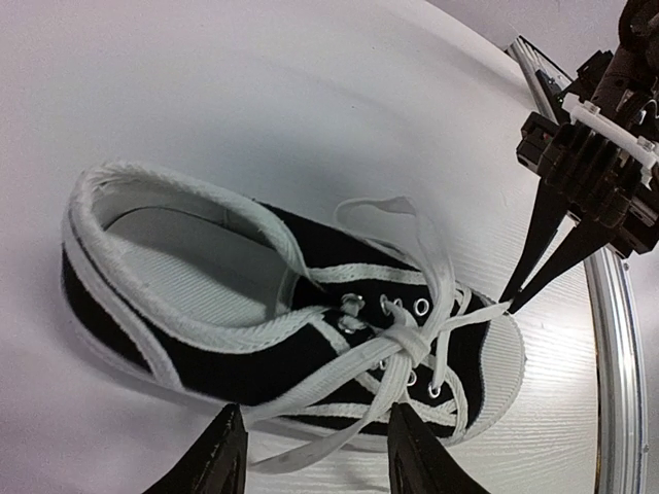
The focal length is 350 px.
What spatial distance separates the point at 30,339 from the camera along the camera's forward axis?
121 millimetres

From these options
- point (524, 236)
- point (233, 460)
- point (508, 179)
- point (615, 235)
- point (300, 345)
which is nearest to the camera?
point (233, 460)

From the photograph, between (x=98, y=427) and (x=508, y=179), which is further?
(x=508, y=179)

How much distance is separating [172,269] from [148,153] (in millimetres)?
91

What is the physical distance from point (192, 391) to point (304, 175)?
0.15 m

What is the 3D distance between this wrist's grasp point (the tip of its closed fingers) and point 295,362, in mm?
23

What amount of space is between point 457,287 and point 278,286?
0.298ft

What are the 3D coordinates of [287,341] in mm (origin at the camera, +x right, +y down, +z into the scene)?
(-10, 32, 109)

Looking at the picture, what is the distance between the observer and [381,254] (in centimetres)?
13.7

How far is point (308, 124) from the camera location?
0.24m

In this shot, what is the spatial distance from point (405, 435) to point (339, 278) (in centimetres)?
6.0

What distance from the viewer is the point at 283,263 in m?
0.14

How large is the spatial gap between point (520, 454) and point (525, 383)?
0.182 feet

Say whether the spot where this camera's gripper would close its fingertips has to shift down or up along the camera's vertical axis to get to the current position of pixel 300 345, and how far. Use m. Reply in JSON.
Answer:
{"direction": "up", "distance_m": 0.019}

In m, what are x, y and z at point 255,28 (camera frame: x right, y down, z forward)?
(-0.056, -0.187, 0.266)

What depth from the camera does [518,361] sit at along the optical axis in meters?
0.17

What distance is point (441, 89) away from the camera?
13.30 inches

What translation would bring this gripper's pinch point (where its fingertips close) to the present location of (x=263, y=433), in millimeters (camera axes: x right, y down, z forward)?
(-27, 39, 55)

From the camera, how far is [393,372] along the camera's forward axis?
0.11 metres

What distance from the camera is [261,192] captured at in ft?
0.66

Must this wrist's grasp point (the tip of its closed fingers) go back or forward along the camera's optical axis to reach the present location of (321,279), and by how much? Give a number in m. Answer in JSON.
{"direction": "forward", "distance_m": 0.030}

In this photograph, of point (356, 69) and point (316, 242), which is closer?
point (316, 242)

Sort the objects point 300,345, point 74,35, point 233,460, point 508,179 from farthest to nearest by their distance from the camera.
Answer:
point 508,179
point 74,35
point 300,345
point 233,460

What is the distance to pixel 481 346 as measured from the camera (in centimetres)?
16.7

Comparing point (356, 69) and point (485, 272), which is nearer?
point (485, 272)

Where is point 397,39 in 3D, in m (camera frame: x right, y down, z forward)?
(0.090, -0.231, 0.351)

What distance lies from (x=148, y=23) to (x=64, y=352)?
0.25 m
